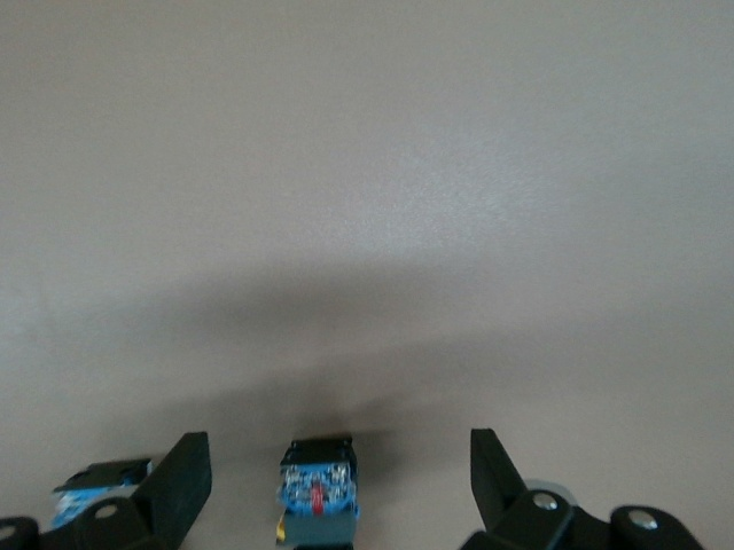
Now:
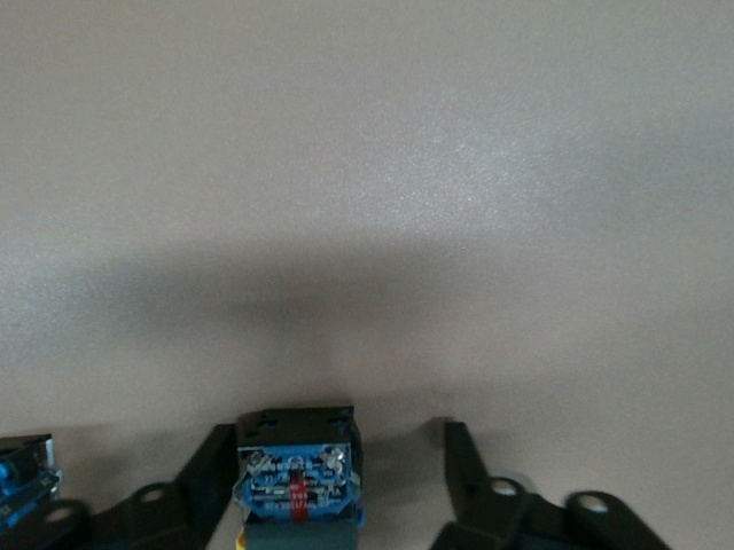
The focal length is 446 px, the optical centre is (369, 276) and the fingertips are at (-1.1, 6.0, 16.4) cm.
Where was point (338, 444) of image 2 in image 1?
[341, 463]
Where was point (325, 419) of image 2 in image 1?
[332, 447]
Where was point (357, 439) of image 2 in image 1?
[353, 460]
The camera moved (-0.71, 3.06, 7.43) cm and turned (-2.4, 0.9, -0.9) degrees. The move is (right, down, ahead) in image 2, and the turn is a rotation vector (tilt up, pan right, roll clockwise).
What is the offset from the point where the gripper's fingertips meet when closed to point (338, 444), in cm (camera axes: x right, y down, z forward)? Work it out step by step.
Same point in image 1: (341, 463)
Lens distortion: small
Without the rotation = (341, 463) rotated by (2.4, -0.9, 0.9) degrees = (332, 441)
Shift in x = 332 - 338 = -6 px, too small to triangulate
Estimated depth ~ 13.1 cm
Right of the camera = (x - centre x) * depth / focal length = (338 - 369) * 13.1 / 446 = -0.9 cm
Down from the camera = (y - centre y) * depth / focal length = (444 - 276) * 13.1 / 446 = 4.9 cm
Offset = (right, down, depth) - fingertips = (-0.9, 4.9, 13.1) - (-1.1, 6.0, 16.4) = (0.2, -1.1, -3.3) cm
Would closing now pinch that exact spot? maybe
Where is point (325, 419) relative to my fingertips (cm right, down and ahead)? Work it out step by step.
Same point in image 1: (332, 447)
Lens distortion: small
Without the rotation = (332, 447) rotated by (2.4, -0.9, 0.9) degrees = (323, 425)
Shift in y = 425 - 419 = 6 px, too small to triangulate
Estimated depth ~ 14.5 cm
Right of the camera = (x - centre x) * depth / focal length = (325 - 369) * 14.5 / 446 = -1.4 cm
Down from the camera = (y - centre y) * depth / focal length = (419 - 276) * 14.5 / 446 = 4.6 cm
Offset = (right, down, depth) - fingertips = (-1.4, 4.6, 14.5) - (-1.1, 6.0, 16.4) = (-0.3, -1.4, -1.9) cm
Would closing now pinch that exact spot? maybe
